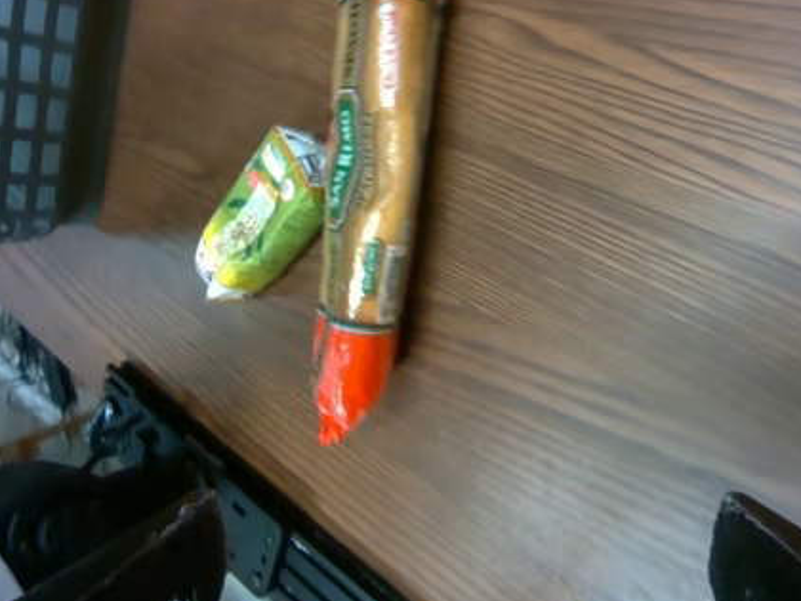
Q: After rotating the picture half a turn, is the barcode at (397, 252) on the left or right of the green packet at (266, 222)?
A: left
Q: To push the green packet at (266, 222) off the nearer of the photo's left and right edges, which side of it do I poke, right or left?
A: right
